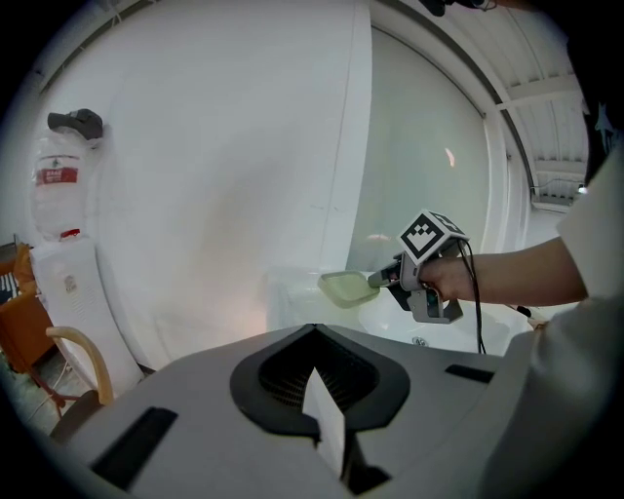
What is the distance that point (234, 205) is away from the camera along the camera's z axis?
377 mm

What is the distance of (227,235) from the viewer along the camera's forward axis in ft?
1.283

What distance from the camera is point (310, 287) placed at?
41.3 cm

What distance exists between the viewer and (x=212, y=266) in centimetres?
40.0

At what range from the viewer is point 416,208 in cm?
67.4

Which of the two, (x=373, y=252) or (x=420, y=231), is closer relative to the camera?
(x=420, y=231)

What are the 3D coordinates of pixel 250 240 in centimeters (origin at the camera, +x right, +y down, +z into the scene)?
(-18.0, -2.7, 40.7)

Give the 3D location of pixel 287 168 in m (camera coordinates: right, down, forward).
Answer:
(-0.070, -0.230, 0.381)

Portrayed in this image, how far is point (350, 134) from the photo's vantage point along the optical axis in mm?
387

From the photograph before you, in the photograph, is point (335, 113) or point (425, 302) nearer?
point (425, 302)

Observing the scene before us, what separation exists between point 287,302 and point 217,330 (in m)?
0.350

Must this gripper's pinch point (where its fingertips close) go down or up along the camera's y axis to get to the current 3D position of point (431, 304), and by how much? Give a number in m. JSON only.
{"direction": "down", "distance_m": 0.038}

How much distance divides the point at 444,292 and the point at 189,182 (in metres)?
0.647

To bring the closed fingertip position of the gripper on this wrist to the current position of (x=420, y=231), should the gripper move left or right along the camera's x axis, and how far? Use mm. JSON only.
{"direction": "right", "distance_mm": 171}

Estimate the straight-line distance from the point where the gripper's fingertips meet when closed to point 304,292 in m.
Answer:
0.290

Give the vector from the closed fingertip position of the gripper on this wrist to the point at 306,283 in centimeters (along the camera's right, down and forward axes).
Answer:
(-2.4, 4.6, 31.3)

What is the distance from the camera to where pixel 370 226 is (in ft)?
2.095

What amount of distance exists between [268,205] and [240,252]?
163 millimetres

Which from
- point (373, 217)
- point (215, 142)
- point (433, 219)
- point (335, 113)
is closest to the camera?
point (433, 219)

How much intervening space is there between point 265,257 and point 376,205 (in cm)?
52.7

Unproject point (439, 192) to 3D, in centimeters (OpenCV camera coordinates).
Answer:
(76.4, -34.3, 68.9)

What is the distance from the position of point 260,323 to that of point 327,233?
15.15 inches

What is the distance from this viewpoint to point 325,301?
37.6cm

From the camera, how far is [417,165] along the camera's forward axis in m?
0.623

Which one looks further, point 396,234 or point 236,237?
point 396,234

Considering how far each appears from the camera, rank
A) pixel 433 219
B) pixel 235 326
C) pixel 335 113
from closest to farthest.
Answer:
pixel 433 219 < pixel 335 113 < pixel 235 326

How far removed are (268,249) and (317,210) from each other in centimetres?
18.7
